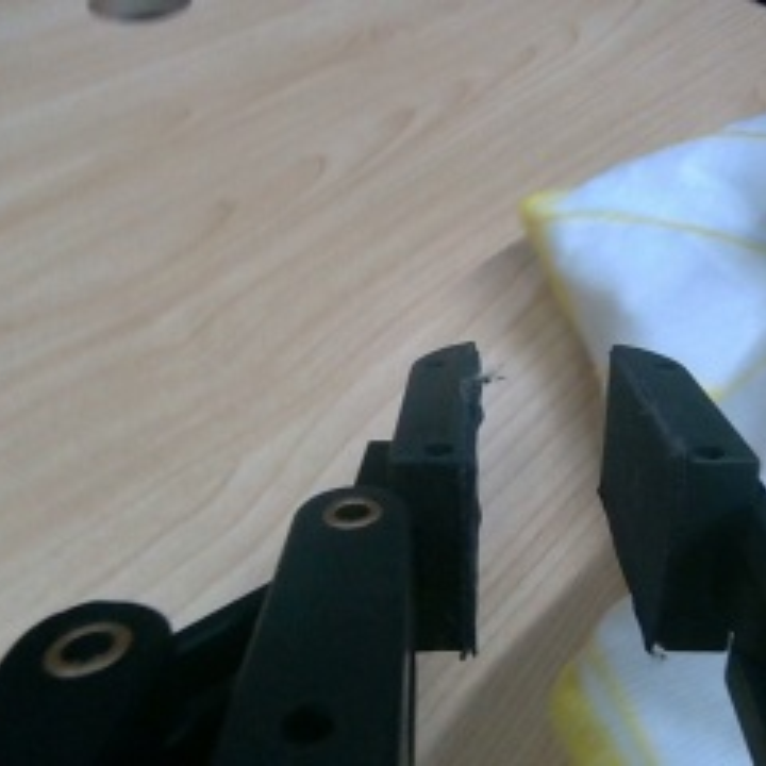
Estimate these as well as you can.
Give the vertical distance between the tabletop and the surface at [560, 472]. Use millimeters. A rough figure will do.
0 mm.
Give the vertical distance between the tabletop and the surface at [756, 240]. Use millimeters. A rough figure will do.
42 mm.
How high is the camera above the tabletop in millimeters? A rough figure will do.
163 mm.
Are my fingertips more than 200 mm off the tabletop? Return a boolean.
False.
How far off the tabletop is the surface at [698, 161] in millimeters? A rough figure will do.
46 mm.
